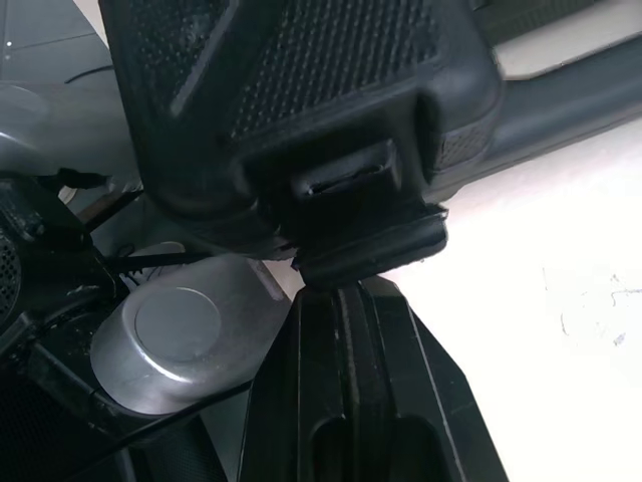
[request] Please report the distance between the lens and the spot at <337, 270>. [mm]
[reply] 70 mm
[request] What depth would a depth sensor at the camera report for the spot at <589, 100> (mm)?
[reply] 76 mm
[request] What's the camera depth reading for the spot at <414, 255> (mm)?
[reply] 69 mm
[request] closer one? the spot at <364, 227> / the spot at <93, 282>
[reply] the spot at <364, 227>
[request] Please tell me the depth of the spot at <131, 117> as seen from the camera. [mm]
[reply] 58 mm
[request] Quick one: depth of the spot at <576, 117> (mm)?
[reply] 76 mm
